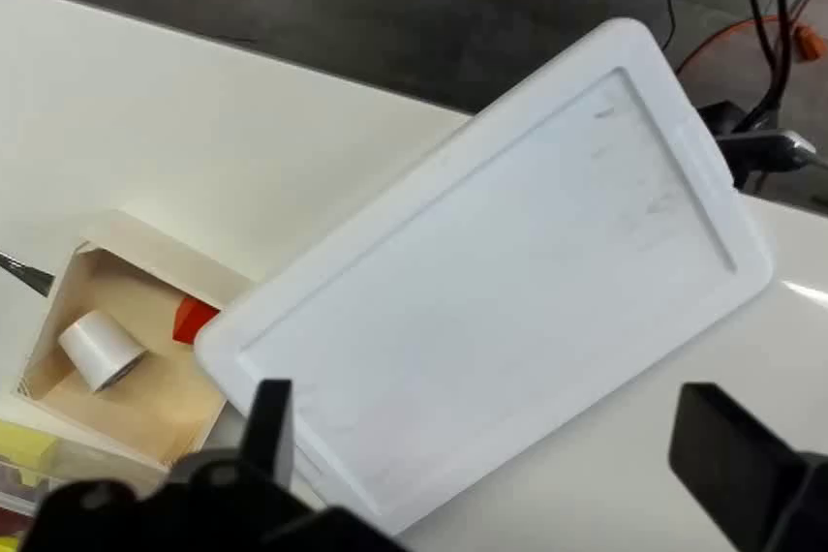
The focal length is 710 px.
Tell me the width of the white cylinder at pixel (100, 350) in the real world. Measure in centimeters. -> My estimate is 4.0 cm.
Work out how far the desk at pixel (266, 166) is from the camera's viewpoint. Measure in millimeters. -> That's 476 mm.
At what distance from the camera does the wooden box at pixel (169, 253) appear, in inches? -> I'd estimate 18.9 in.
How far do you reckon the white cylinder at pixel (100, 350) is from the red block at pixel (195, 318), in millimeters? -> About 67 mm apart.
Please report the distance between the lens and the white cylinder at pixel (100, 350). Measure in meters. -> About 0.477 m from the camera.
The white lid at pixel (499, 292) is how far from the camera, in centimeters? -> The depth is 44.8 cm.
